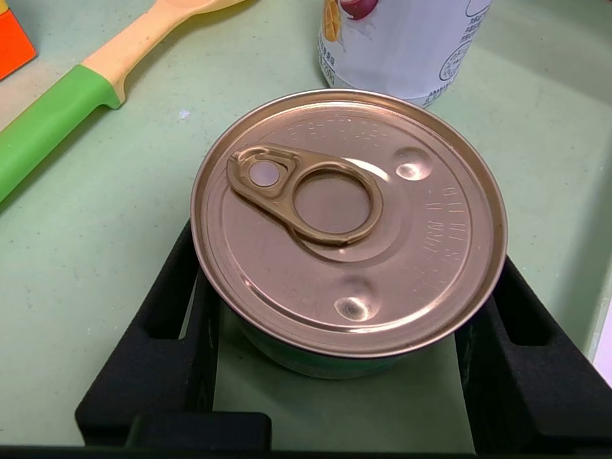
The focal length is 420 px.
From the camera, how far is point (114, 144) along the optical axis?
0.509 ft

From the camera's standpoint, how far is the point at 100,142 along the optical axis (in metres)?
0.155

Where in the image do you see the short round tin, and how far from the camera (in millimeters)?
[348, 223], 101 millimeters

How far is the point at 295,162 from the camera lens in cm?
10.6

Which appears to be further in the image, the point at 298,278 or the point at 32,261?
the point at 32,261

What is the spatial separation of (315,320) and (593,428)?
0.054 metres

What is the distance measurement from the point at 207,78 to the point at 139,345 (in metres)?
0.124

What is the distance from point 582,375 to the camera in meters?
0.083

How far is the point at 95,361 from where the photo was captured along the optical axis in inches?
4.87

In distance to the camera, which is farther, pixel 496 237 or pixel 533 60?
pixel 533 60

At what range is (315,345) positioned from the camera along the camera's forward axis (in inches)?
3.43

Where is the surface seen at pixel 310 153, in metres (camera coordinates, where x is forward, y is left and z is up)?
(0.107, -0.001, 0.020)

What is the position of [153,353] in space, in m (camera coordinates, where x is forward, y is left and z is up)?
(0.084, 0.031, -0.025)

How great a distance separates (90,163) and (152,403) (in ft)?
0.355

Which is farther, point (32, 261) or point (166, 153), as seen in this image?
point (166, 153)

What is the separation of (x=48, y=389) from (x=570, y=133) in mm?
213

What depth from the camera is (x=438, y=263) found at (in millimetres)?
97

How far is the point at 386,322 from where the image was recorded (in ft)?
0.296
